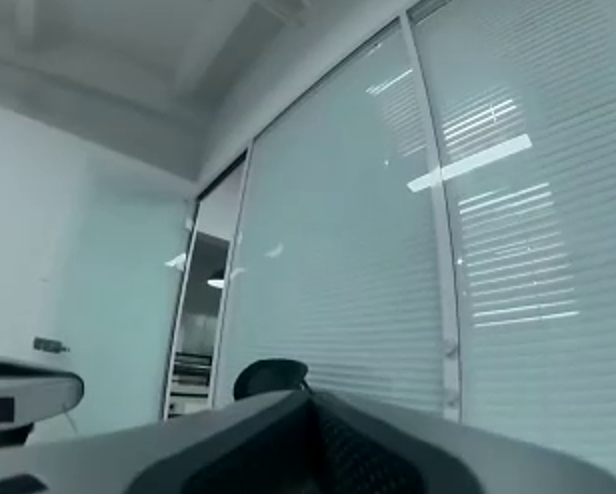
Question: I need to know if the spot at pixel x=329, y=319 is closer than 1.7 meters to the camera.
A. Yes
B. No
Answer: A

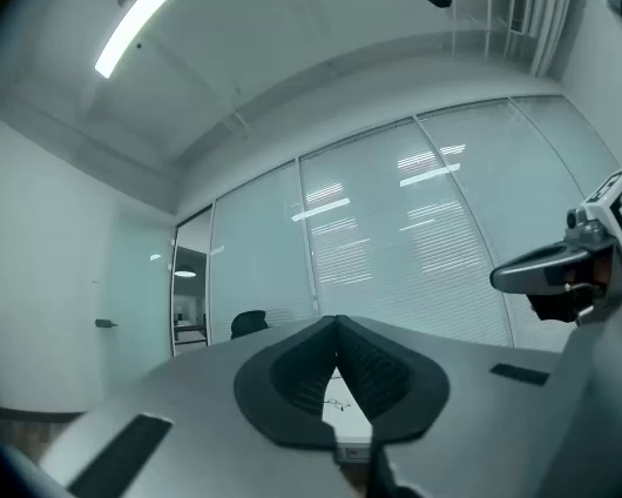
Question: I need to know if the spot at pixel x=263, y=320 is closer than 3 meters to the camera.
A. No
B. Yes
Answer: B

